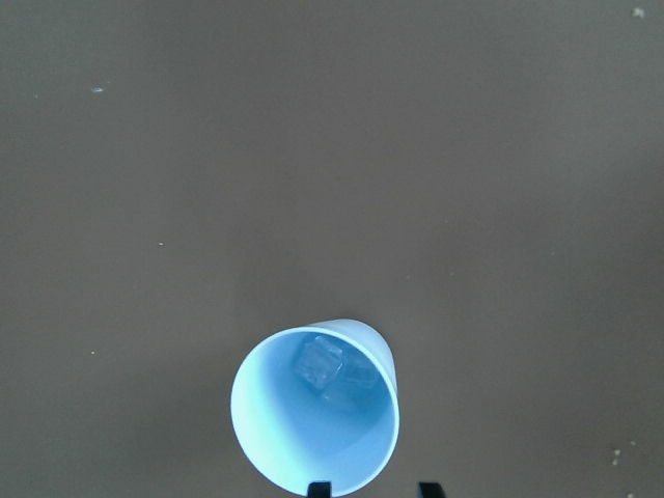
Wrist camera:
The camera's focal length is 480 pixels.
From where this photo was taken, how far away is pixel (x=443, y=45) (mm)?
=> 276 millimeters or so.
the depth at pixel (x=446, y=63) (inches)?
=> Its depth is about 10.9 inches.
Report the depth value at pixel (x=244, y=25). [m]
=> The depth is 0.305 meters.
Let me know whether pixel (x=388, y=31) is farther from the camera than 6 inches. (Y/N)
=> Y
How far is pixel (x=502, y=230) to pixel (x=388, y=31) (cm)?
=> Close to 13.5 centimeters.
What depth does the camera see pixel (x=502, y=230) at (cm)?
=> Close to 27.1 centimeters.
